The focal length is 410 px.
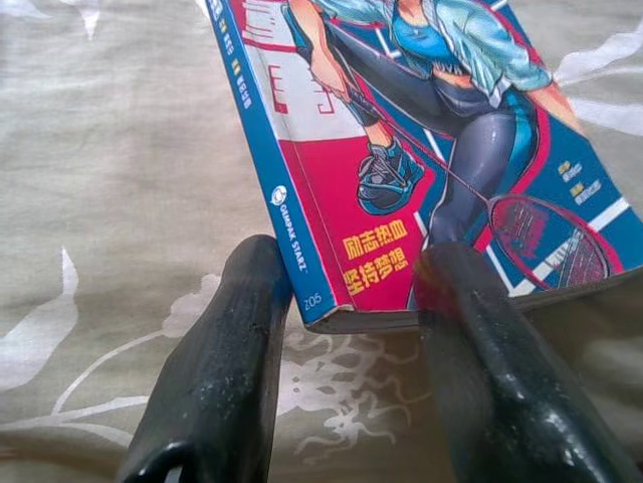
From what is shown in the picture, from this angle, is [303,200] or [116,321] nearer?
[303,200]

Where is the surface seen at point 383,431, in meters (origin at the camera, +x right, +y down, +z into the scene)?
(0.021, 0.065, 0.141)

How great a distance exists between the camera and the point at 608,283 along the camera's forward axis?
0.142 meters

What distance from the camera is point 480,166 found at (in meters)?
0.142

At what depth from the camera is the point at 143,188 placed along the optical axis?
15.2 centimetres

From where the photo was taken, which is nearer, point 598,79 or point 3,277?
point 3,277

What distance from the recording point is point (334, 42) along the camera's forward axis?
14.6 centimetres

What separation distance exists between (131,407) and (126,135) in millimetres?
101

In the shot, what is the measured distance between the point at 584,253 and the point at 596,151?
0.192 feet

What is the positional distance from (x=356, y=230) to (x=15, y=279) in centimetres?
11.9

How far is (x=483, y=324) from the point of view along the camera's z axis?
0.218ft

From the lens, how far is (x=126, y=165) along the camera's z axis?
0.155 m

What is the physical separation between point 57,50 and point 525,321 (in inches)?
7.96

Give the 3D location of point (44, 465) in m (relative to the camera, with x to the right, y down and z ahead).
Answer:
(-0.090, 0.071, 0.131)

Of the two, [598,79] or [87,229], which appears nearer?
[87,229]

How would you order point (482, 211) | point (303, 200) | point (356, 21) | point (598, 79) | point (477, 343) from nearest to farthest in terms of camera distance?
point (477, 343) < point (303, 200) < point (482, 211) < point (356, 21) < point (598, 79)

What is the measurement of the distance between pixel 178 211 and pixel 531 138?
0.135m

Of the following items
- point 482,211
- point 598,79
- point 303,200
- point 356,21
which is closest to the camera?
point 303,200

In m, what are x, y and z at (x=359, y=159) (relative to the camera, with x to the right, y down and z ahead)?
(0.011, -0.025, 0.123)

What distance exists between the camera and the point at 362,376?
0.472ft

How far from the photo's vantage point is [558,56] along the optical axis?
187mm

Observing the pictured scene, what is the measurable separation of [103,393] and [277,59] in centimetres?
12.1

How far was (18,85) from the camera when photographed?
0.164 meters
